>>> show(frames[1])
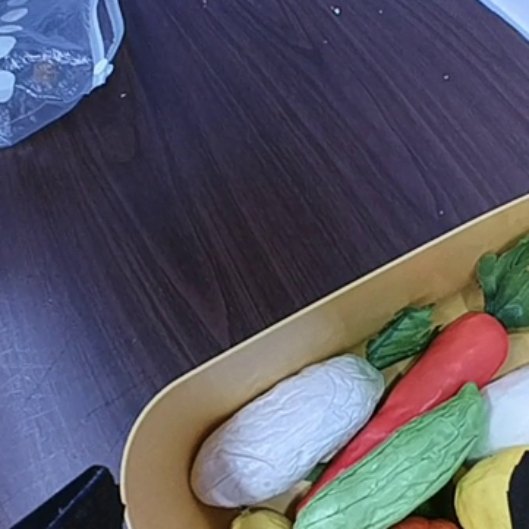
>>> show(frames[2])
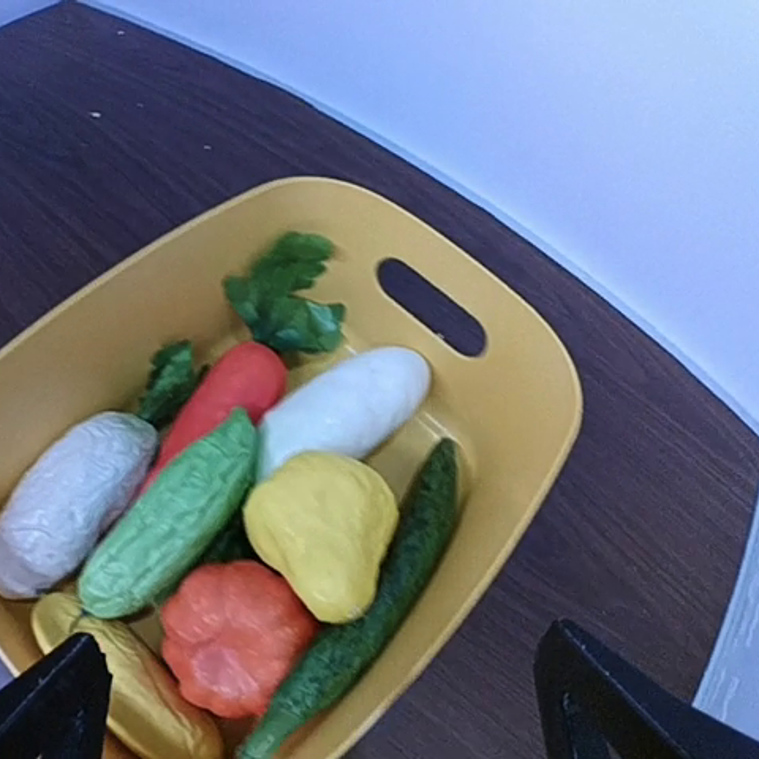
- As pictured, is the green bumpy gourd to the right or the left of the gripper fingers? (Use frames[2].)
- Left.
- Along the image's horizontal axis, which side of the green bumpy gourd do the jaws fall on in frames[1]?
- Left.
